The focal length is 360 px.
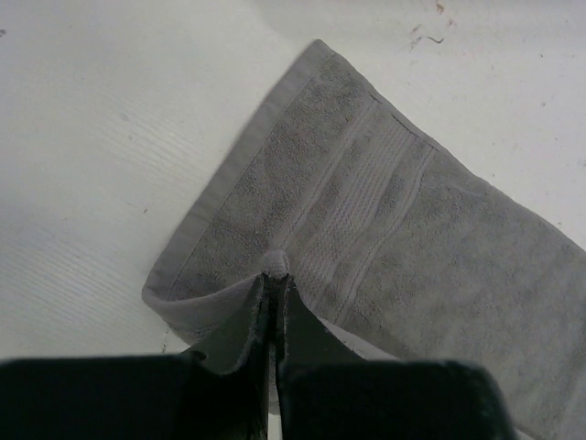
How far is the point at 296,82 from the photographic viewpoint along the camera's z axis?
260 millimetres

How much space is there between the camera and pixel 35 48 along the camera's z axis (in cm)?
21.3

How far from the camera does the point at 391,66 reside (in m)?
0.283

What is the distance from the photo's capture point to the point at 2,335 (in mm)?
206

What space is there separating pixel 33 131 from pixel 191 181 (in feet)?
0.314

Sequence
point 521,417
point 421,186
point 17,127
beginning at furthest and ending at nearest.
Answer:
point 521,417 → point 421,186 → point 17,127

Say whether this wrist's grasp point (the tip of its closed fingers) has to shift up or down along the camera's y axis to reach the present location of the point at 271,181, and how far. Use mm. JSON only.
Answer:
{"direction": "up", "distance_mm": 54}

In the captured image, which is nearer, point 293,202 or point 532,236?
point 293,202

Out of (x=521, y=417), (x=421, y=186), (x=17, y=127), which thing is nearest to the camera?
(x=17, y=127)

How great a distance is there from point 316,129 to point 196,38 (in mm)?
103

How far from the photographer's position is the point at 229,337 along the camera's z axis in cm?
8.5

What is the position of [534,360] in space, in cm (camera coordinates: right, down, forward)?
(21.3, 12.5, 32.0)

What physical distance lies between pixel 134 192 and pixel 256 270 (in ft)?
0.310

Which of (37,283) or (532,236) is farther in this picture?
(532,236)

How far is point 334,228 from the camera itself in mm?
264

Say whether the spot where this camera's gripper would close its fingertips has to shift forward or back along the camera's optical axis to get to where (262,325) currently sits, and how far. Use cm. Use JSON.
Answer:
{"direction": "back", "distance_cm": 5.4}

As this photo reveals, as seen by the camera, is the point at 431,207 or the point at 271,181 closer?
the point at 271,181

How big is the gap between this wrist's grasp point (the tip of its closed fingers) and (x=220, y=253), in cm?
10.3

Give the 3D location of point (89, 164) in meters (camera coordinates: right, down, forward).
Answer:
(-0.131, -0.036, 0.220)

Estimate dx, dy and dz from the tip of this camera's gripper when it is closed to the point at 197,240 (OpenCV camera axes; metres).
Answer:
(-0.059, -0.013, 0.089)

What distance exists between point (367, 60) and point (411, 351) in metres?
0.230

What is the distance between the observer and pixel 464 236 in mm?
299

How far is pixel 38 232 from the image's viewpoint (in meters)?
0.212

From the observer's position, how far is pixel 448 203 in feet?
0.961

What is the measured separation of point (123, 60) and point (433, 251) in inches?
10.36

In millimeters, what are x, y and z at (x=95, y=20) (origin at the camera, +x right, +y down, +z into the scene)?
(-128, -128, 223)

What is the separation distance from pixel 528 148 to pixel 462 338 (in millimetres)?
183
